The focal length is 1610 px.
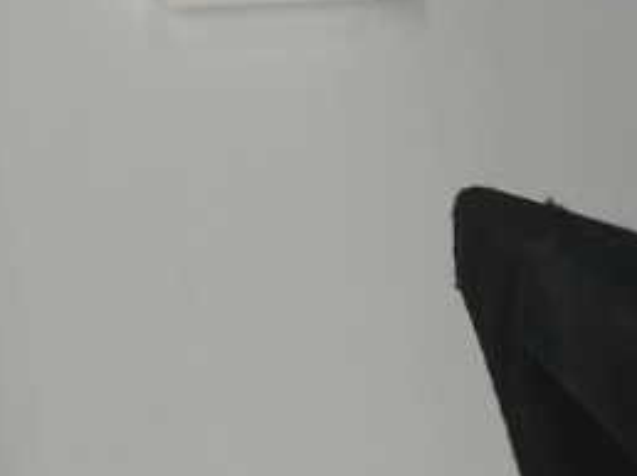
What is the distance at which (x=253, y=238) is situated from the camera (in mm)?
382

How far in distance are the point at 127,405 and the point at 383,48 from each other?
0.117m

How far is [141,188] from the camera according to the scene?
385 millimetres

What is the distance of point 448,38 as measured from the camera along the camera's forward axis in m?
0.414

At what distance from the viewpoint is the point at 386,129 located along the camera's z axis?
400mm

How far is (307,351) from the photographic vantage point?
37.0 cm

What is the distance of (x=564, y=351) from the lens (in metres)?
0.125

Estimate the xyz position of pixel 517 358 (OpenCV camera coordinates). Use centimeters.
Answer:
(1.7, 1.1, 14.3)

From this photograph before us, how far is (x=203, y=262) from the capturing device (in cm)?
37.8

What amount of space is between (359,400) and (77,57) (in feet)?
0.370

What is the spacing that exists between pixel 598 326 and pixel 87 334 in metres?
0.260

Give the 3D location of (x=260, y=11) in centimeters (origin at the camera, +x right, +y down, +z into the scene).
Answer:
(-1.5, -5.8, 41.0)

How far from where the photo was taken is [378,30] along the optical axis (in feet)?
1.356

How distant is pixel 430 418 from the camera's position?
36.6 cm

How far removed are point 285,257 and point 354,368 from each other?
0.032 metres

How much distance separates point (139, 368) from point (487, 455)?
0.262 ft

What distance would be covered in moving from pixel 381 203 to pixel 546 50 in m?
0.064

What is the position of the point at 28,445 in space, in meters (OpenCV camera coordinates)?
(-0.064, 0.046, 0.353)
